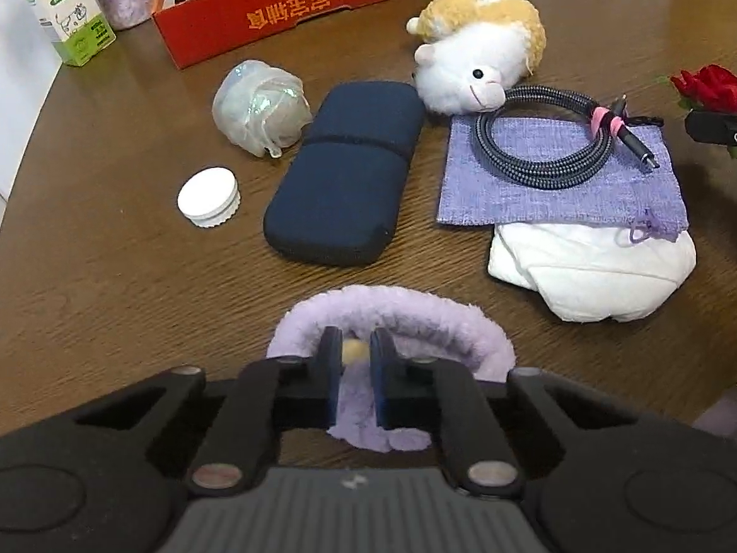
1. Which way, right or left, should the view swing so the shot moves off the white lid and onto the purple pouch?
Right
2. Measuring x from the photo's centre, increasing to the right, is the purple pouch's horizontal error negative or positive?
Positive
